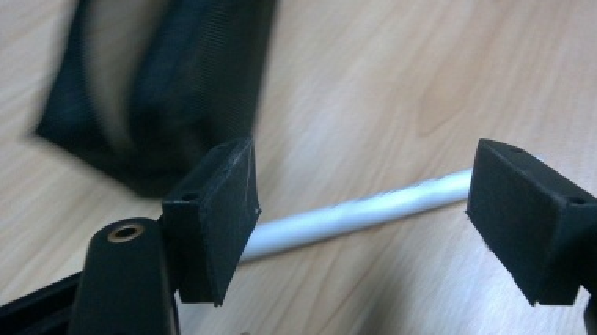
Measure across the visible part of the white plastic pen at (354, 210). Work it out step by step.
True size ≈ 1.3 cm
Edge pixels: (352, 200), (360, 228)
Apparent size = sqrt((360 - 352)^2 + (228 - 200)^2) = 29 px
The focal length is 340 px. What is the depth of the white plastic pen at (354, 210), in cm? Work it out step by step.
Depth = focal length * true size / apparent size = 340 * 1.3 / 29 = 15.2 cm
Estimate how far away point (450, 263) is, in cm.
14.3
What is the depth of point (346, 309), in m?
0.134
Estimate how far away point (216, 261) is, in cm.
7.3
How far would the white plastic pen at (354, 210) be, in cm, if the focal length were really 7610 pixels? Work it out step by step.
Depth = focal length * true size / apparent size = 7610 * 1.3 / 29 = 341.1 cm
